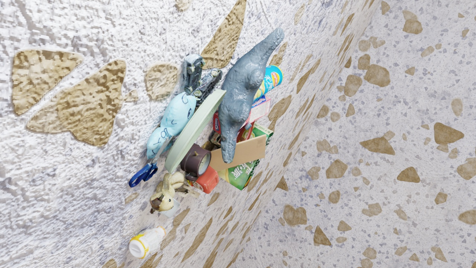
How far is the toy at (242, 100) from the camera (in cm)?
86.8
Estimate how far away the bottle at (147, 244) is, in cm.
93.5
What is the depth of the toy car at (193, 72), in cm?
70.2
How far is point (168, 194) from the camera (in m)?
0.843
